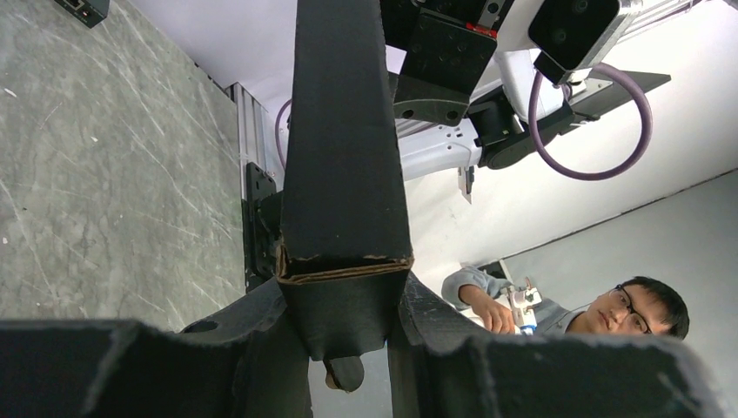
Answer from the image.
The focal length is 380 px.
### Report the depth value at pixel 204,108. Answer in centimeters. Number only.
56.2

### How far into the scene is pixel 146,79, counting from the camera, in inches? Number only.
18.2

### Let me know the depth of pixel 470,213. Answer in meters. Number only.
1.910

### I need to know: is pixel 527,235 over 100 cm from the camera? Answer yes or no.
Yes

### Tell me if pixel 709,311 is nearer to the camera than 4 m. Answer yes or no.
Yes

